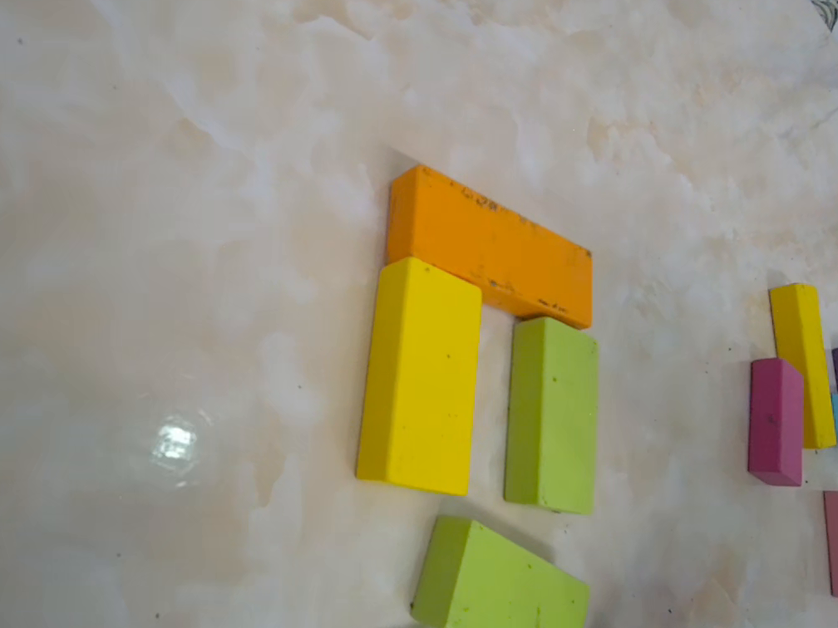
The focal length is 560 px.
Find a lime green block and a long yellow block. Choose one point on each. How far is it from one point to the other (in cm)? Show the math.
Lime green block: pixel (491, 595), depth ≈ 16.3 cm
Long yellow block: pixel (796, 307), depth ≈ 32.6 cm
Offset across the image ≈ 24.0 cm
Depth offset = 32.6 − 16.3 = 16.3 cm
Total distance = √(offset across the image² + depth offset²) = √(24.0² + 16.3²) = 29.0 cm
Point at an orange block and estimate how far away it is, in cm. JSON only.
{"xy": [530, 270], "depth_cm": 18.8}
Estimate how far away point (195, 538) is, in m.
0.131
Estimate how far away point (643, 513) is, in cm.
23.7
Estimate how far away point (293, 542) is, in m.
0.145
